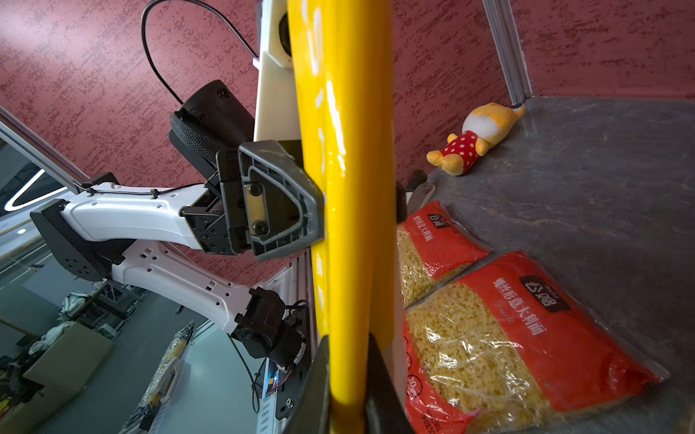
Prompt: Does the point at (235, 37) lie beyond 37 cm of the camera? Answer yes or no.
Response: yes

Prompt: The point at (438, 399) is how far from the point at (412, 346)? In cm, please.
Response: 5.8 cm

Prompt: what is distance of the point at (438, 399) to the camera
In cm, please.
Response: 26.5 cm

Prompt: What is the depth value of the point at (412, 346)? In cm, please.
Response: 31.2 cm

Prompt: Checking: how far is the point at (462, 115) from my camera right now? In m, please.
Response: 0.676 m

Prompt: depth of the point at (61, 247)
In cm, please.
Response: 31.5 cm

